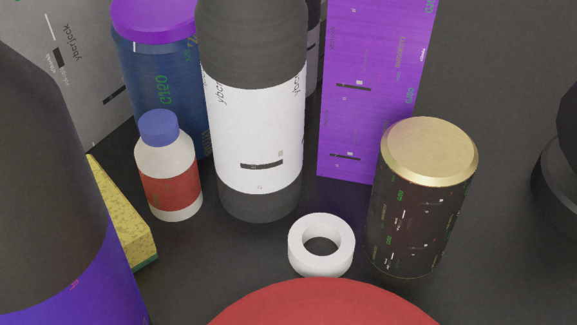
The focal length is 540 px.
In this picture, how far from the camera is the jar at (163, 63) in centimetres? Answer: 42.3
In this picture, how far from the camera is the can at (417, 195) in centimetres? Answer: 35.4
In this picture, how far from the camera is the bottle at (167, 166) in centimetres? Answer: 42.1
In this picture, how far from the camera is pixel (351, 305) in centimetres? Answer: 40.3
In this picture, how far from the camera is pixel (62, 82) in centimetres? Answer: 46.4
